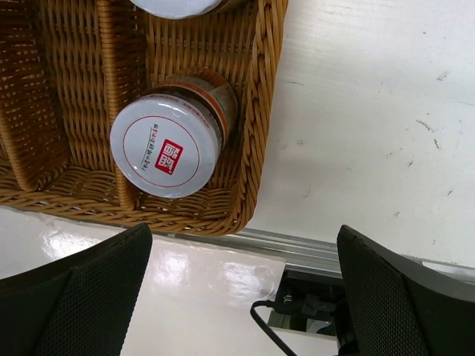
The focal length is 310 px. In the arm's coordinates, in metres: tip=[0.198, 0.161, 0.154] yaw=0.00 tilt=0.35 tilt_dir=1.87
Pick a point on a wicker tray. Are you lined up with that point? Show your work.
Wicker tray: at (78, 59)
Going straight down, the gripper lands at: (261, 157)
Offset right in the image ≈ -0.153 m
Offset up in the image ≈ 0.055 m
Image right, in the arm's axes = (cos(yaw), sin(yaw)) = (cos(0.00), sin(0.00)) = (1.000, 0.000)
Image up, in the arm's axes = (-sin(yaw), cos(yaw)) = (0.000, 1.000)
Move = offset right × image right + offset up × image up = -0.153 × (1.000, 0.000) + 0.055 × (0.000, 1.000) = (-0.153, 0.055) m
Target = tip + move = (0.198, 0.161) + (-0.153, 0.055) = (0.045, 0.216) m
Length of the move = √((-0.153)² + 0.055²) = 0.163 m
Lined up (within 0.02 m)? 0.163 ≥ 0.02, so no
